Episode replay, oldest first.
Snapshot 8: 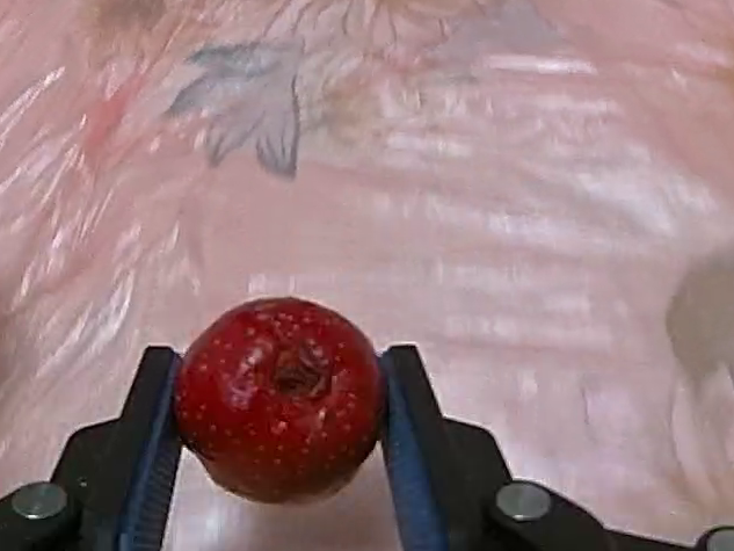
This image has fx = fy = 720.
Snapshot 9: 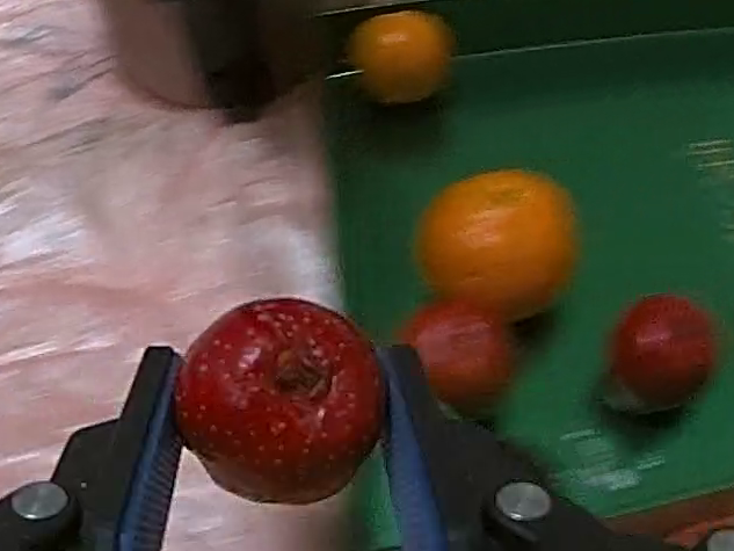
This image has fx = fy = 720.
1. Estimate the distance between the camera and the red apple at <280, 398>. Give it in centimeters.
9.7
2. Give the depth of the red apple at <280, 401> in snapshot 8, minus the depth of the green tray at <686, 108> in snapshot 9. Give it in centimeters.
-15.6
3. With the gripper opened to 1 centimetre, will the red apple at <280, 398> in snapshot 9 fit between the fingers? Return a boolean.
false
